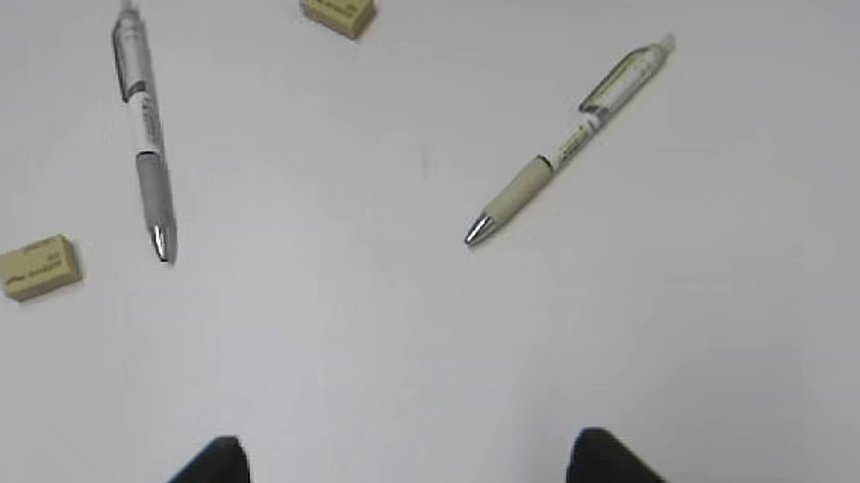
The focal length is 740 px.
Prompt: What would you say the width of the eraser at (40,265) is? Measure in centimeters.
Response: 2.3 centimeters

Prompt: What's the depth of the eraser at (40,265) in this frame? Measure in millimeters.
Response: 349 millimeters

